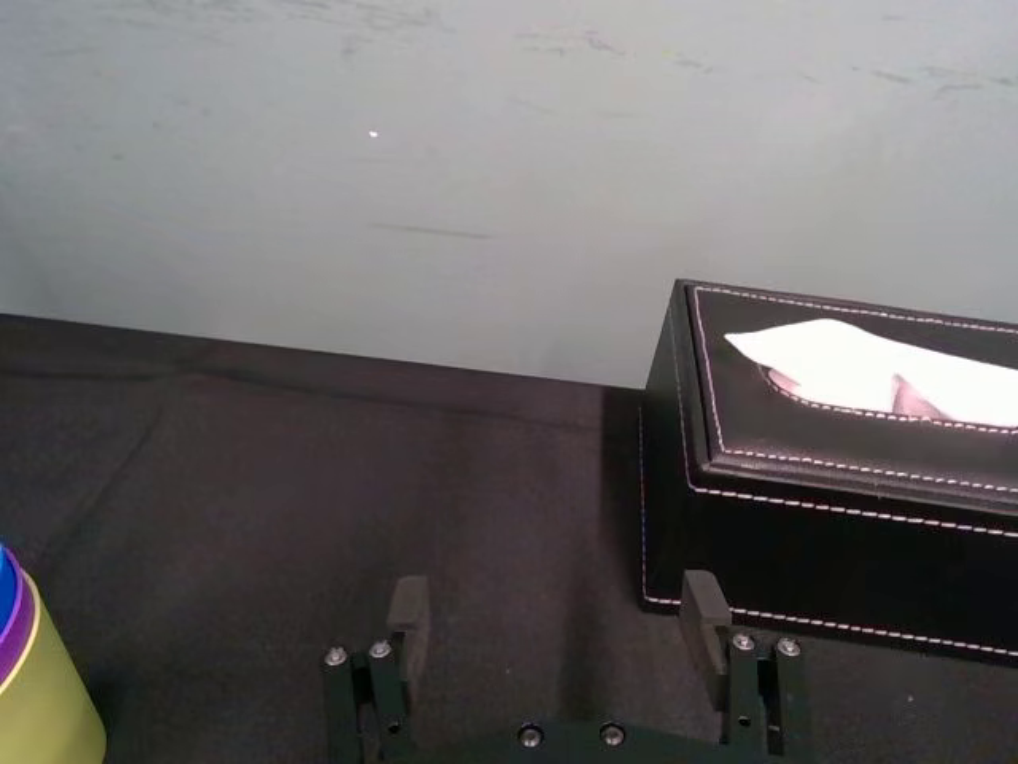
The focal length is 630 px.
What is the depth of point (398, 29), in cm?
50.3
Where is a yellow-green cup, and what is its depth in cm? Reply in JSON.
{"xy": [51, 725], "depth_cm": 17.9}
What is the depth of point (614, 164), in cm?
55.2
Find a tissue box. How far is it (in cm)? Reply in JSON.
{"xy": [829, 457], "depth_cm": 22.1}
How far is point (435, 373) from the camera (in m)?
0.384
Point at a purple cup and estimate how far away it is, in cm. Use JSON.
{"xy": [16, 632], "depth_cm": 15.9}
